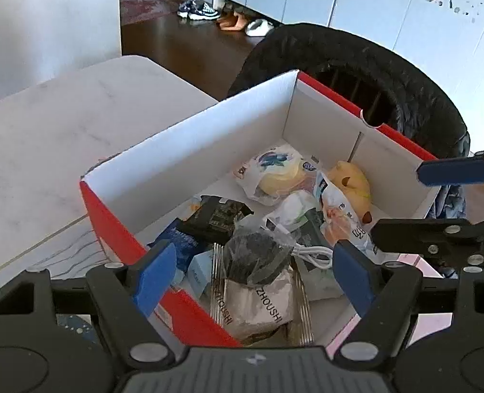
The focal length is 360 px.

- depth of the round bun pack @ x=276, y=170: 38cm
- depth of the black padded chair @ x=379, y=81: 60cm
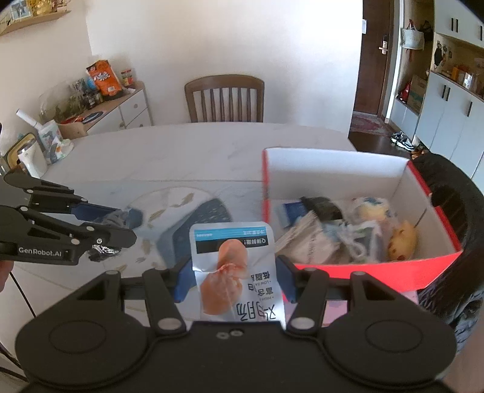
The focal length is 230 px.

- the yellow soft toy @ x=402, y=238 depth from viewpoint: 28cm
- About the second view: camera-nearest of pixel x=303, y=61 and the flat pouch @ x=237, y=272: the flat pouch @ x=237, y=272
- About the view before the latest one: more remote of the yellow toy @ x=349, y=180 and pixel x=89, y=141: pixel x=89, y=141
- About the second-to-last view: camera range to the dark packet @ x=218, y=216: 32cm
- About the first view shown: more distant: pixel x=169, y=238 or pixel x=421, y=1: pixel x=421, y=1
